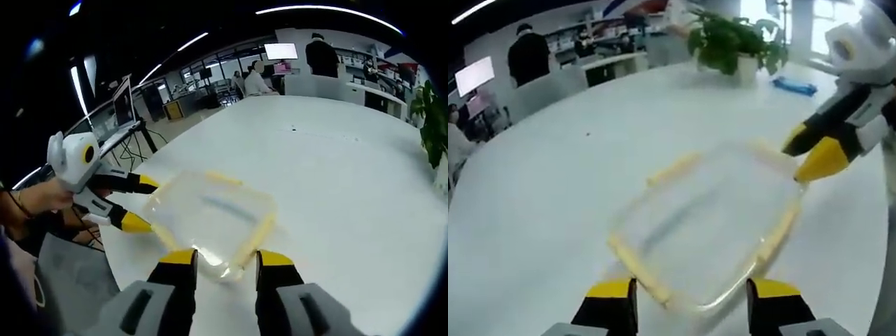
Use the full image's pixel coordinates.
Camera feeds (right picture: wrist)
camera range to the white round table at pixel x=552, y=194: 13.1 inches
farther of the spot at pixel x=716, y=56 and the spot at pixel x=851, y=202: the spot at pixel x=716, y=56
closest to lens, the spot at pixel x=699, y=56 or the spot at pixel x=763, y=74: the spot at pixel x=699, y=56
the spot at pixel x=624, y=46 distance to camera: 145.1 inches
